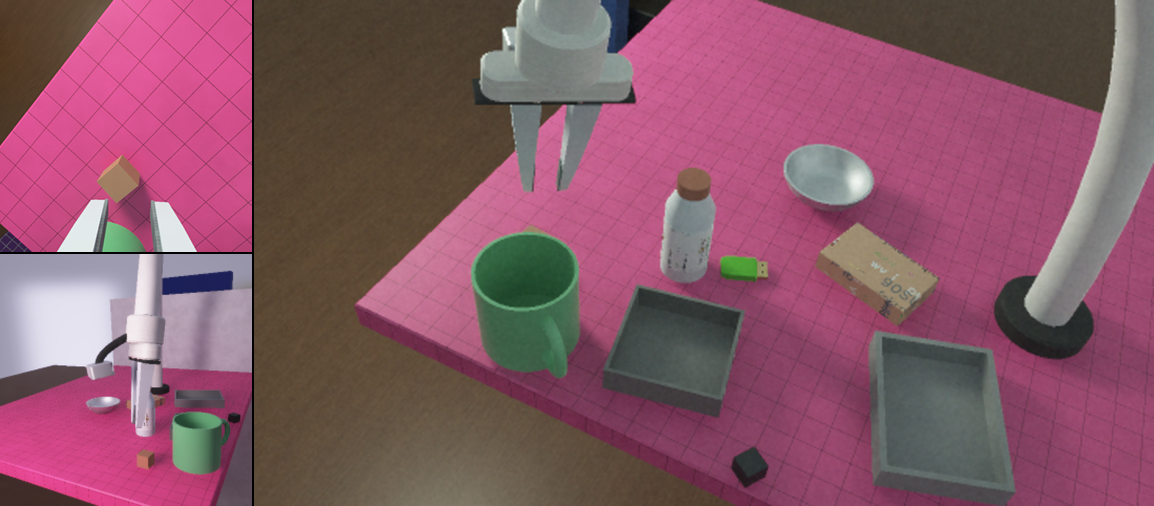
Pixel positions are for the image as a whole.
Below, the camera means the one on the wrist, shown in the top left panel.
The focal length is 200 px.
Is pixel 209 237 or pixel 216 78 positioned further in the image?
pixel 209 237

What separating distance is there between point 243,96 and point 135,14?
0.352 ft

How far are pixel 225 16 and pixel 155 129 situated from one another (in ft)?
0.334

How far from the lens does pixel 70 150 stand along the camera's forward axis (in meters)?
0.180

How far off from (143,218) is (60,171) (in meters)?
0.089

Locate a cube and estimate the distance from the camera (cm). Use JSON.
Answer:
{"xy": [119, 179], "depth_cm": 15.3}

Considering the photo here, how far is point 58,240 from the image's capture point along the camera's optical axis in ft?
0.641

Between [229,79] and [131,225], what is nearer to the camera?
[229,79]

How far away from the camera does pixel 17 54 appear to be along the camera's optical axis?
41.85 inches

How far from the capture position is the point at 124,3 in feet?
0.510

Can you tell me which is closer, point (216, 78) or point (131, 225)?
point (216, 78)

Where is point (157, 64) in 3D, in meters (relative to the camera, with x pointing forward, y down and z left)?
(0.159, -0.050, -0.026)

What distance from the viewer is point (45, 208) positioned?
192 mm

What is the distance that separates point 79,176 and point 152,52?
0.418 feet

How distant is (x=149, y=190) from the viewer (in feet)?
0.576

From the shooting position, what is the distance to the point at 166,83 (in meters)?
0.160

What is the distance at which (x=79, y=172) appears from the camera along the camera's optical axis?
0.597 feet

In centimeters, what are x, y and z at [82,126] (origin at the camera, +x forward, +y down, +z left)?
(17.5, 0.1, 3.9)
